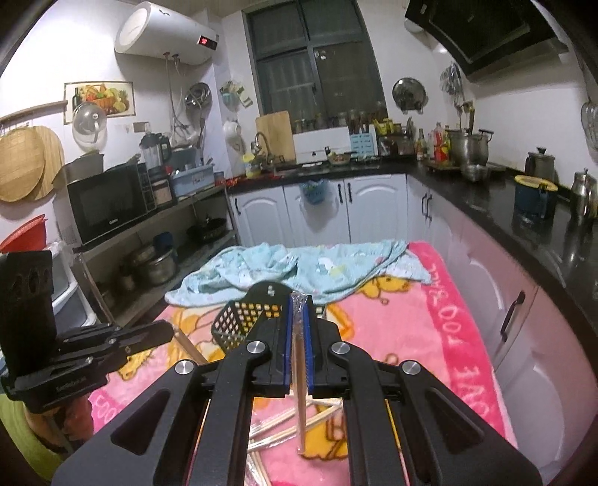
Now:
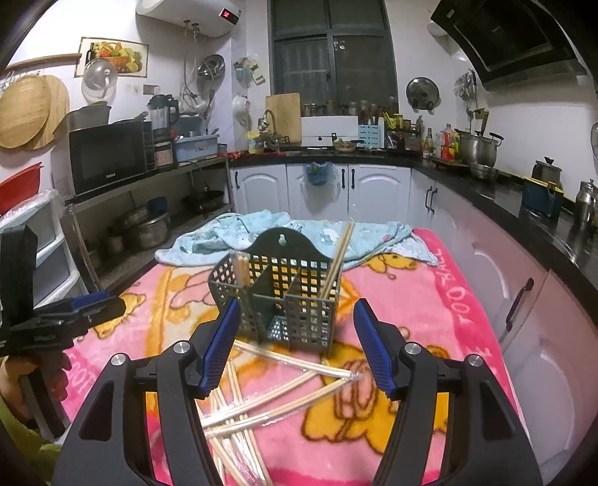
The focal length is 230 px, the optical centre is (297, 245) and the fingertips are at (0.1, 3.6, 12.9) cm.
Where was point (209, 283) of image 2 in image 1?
[212, 332]
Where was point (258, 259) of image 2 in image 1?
[253, 307]
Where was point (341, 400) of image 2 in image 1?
[333, 424]
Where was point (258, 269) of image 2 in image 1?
[254, 315]
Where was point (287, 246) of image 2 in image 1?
[275, 296]
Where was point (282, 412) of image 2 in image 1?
[282, 436]
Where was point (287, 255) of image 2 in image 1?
[277, 302]
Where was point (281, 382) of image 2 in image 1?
[282, 411]
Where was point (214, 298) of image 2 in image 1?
[219, 344]
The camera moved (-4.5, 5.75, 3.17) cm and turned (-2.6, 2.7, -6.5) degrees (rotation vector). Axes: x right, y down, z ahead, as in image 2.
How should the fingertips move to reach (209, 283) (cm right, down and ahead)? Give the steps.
Same point in image 1: (212, 332)
Lens distortion: too large to triangulate
Depth ≈ 30.3 cm
Right of the camera ≈ -12.3 cm
Down from the camera ≈ 5.3 cm
From the fingertips = (right, down, depth) - fingertips = (-12.3, 5.3, 30.3) - (0.1, 3.6, 12.9) = (-12.4, 1.7, 17.4) cm
Between the fingers? no
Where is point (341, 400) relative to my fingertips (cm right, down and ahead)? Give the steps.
Same point in image 1: (333, 424)
Lens distortion: too large to triangulate
Depth ≈ 23.7 cm
Right of the camera ≈ 5.6 cm
Down from the camera ≈ 19.4 cm
From the fingertips = (right, down, depth) - fingertips = (5.6, 19.4, 23.7) - (0.1, 3.6, 12.9) = (5.5, 15.8, 10.8) cm
Between the fingers? no
